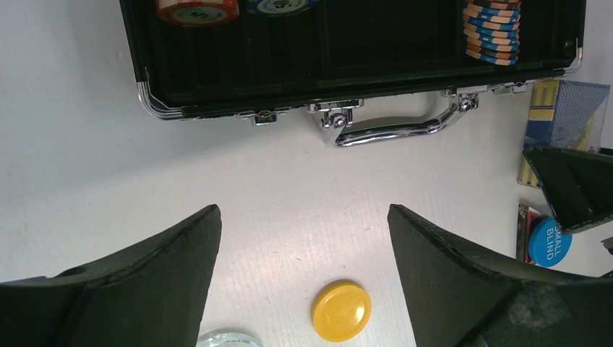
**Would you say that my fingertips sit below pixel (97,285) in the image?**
no

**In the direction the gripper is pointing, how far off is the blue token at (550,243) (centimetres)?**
approximately 5.2 centimeters

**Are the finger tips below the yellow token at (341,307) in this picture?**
no

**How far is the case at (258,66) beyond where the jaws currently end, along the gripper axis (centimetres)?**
approximately 7.4 centimeters

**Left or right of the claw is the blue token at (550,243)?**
right

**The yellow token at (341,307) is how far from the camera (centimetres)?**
approximately 24.5 centimeters

